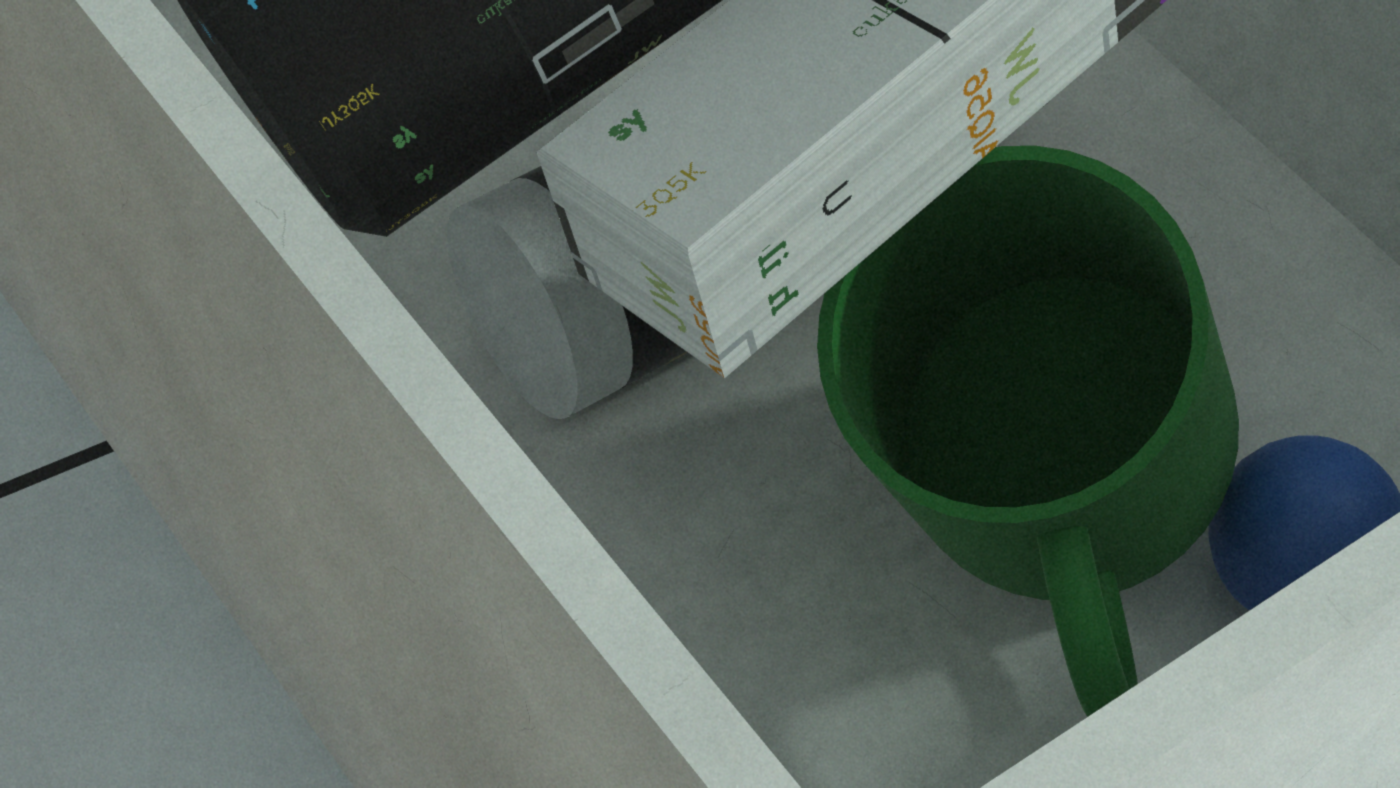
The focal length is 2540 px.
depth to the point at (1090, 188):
50.5cm.
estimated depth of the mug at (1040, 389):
56.7cm.
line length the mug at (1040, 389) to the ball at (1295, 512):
6.3cm.
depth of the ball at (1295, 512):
53.9cm.
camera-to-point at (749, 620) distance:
56.3cm.
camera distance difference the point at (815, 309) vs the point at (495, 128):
13.3cm.
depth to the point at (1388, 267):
63.5cm.
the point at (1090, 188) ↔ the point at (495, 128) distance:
11.9cm.
